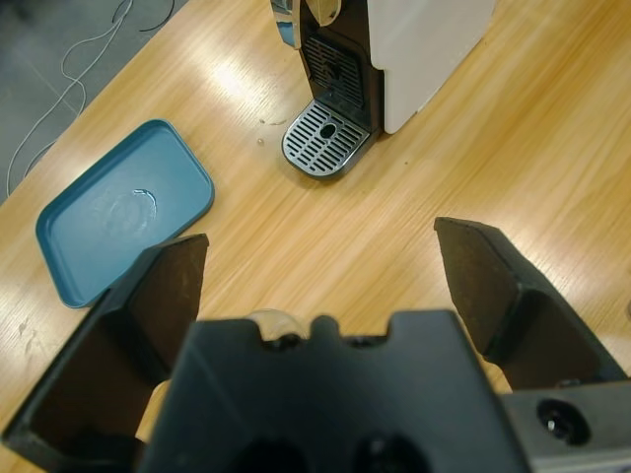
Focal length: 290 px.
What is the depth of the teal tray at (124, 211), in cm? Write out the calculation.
True span ≈ 24.3 cm
Edges: (48, 269), (192, 153)
Span in the image = √((192 - 48)² + (269 - 153)²) = 185 px
Depth = focal length · true span / span in the image = 290 · 24.3 / 185 = 38.1 cm
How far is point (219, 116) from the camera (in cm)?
38.9
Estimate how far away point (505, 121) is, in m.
0.311
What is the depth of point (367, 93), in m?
0.262
